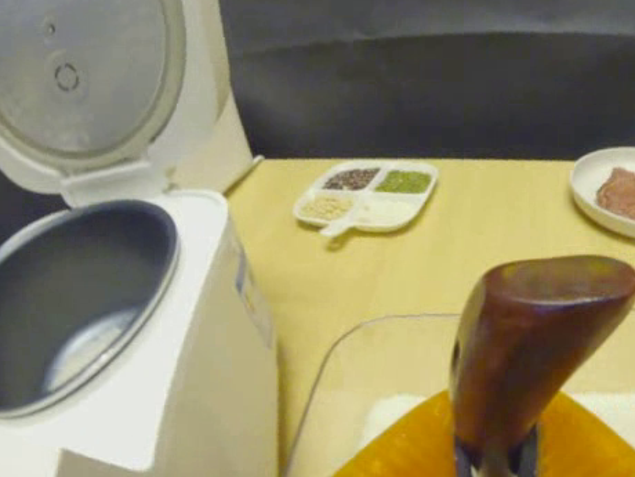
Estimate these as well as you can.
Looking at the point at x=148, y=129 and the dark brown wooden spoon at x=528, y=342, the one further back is the point at x=148, y=129.
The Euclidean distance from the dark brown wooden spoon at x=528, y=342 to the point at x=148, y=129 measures 28 centimeters.
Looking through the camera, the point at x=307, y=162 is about 71 centimeters away.
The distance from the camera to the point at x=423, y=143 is 70 centimeters.
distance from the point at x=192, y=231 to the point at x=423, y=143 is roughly 53 centimeters
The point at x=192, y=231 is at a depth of 26 centimeters.
